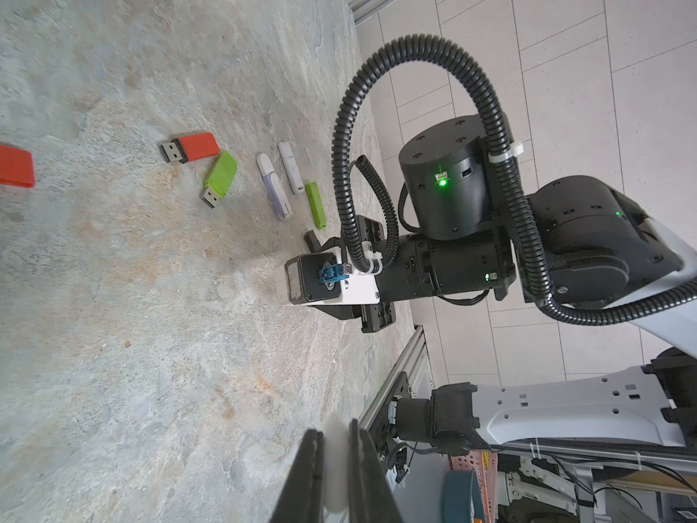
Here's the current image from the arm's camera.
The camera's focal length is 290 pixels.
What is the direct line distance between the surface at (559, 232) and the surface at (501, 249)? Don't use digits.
Four centimetres
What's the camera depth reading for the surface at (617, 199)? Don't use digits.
Twenty-two centimetres
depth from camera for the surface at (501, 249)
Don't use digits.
Twenty-three centimetres
